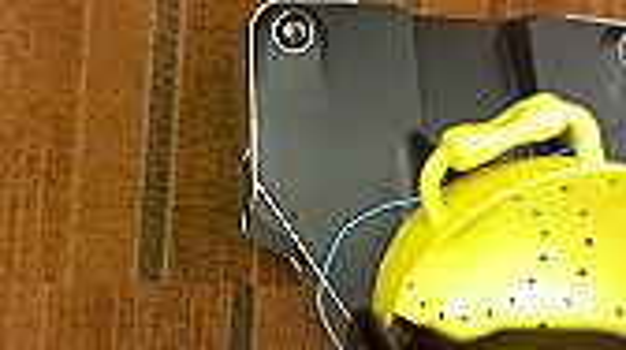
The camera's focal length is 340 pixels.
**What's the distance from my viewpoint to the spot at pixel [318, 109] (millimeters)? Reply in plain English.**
About 445 millimeters.

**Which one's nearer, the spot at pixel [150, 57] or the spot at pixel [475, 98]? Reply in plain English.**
The spot at pixel [475, 98] is nearer.

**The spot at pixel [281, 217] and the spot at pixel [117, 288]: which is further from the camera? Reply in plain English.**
the spot at pixel [117, 288]

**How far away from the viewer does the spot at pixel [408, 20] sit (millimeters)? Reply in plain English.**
483 millimeters or so.

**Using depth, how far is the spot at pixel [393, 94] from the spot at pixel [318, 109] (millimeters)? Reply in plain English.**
Straight line: 107 millimeters.

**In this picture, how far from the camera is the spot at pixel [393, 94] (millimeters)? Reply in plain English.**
I'd say 463 millimeters.

